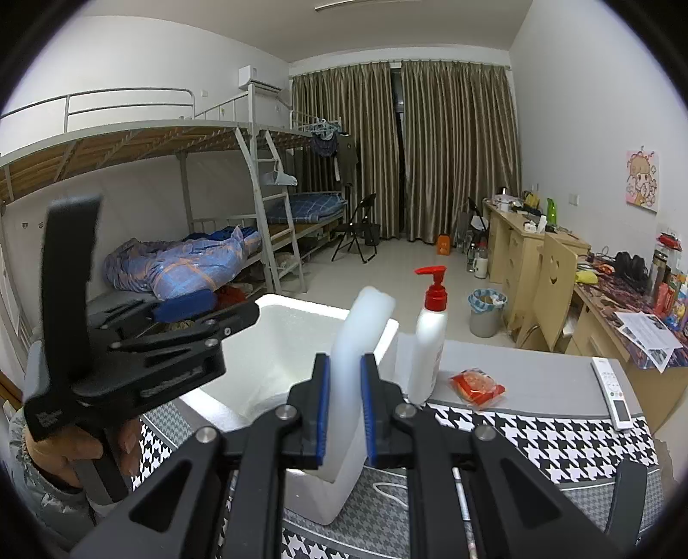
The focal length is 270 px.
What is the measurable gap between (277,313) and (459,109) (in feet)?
12.480

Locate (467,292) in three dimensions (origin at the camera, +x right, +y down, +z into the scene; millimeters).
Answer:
(1125, -9, 2252)

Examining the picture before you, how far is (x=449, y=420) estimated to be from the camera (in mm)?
319

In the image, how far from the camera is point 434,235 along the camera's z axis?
11.662ft

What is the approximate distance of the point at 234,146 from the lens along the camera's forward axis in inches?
94.27

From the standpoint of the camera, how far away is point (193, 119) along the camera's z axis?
1.142 m

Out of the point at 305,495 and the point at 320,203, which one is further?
the point at 320,203

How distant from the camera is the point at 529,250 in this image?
138.7 centimetres

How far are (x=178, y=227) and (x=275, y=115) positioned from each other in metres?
2.313

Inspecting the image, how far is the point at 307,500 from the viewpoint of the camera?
15.0 centimetres

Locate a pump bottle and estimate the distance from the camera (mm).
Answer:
(430, 339), 302 mm

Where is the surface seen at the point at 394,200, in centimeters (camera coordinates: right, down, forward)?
(70.3, -133.1, 358.9)

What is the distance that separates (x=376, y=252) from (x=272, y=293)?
61.42 inches

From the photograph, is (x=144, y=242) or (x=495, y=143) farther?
(x=495, y=143)

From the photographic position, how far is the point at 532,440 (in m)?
0.254

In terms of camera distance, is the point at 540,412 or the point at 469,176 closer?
the point at 540,412

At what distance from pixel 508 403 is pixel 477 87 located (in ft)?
12.854

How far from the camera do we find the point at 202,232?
2348 millimetres
